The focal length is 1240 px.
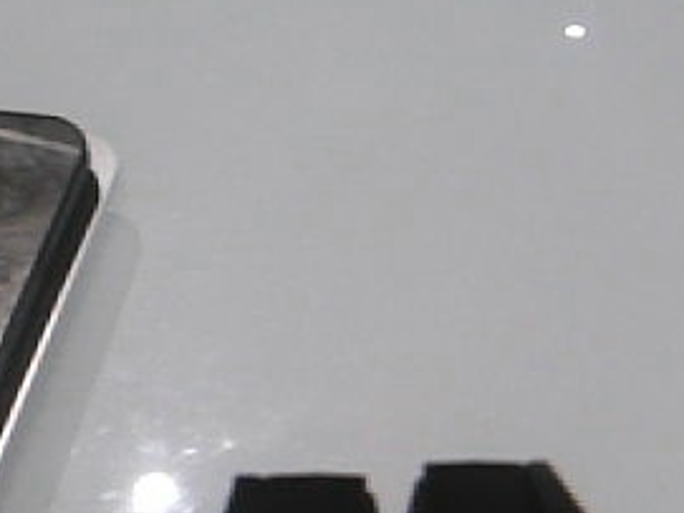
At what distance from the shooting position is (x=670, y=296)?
43.4 cm

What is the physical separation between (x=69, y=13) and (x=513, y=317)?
26.0cm

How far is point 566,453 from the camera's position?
39.2cm

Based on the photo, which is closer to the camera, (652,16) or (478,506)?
(478,506)

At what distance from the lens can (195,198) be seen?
0.476m

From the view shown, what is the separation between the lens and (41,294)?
404 mm

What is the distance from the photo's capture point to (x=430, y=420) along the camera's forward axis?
0.402 metres

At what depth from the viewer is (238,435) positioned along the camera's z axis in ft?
1.316

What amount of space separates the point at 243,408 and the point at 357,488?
0.303 metres

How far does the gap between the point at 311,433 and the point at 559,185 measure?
145mm

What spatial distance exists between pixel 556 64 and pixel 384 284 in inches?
5.68

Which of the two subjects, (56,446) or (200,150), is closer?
(56,446)

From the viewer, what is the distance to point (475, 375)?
41.4cm

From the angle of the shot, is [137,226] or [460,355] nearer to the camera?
[460,355]

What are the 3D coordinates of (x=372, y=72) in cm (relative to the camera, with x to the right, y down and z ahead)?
(1.3, -7.8, 52.5)

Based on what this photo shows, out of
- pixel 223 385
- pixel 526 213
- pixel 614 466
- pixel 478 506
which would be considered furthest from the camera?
pixel 526 213

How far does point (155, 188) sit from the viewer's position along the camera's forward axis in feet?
1.579

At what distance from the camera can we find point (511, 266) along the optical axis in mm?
447

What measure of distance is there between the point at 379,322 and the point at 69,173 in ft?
0.392

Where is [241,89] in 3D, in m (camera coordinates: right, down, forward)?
(-0.042, -0.070, 0.520)

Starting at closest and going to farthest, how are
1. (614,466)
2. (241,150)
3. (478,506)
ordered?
(478,506) < (614,466) < (241,150)

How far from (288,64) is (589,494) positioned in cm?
23.7

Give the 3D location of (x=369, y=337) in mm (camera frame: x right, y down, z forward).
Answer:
(10, 28, 427)
